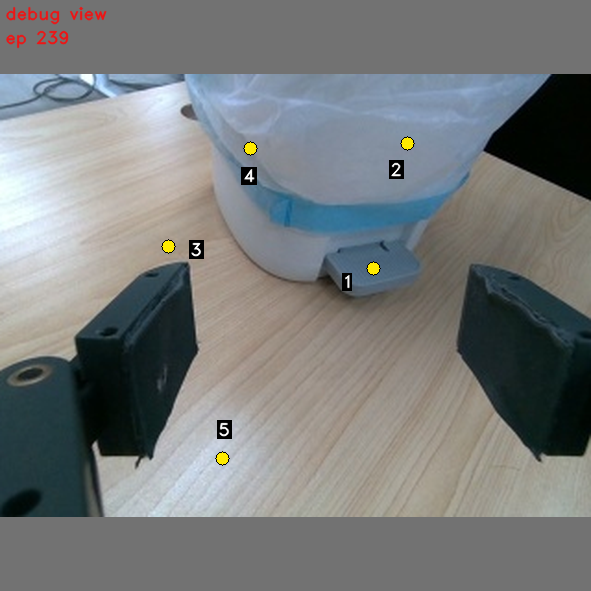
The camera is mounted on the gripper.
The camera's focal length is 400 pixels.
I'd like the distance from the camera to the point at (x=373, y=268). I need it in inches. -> 11.4 in
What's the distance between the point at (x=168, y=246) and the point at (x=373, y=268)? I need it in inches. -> 6.3 in
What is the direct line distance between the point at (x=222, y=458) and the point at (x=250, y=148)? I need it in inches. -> 6.7 in
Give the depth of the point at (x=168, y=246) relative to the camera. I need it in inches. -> 12.6 in
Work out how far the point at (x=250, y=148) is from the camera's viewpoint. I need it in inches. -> 8.8 in
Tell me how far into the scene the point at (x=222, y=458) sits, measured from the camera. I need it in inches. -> 8.4 in
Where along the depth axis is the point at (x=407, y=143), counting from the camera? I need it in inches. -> 7.7 in
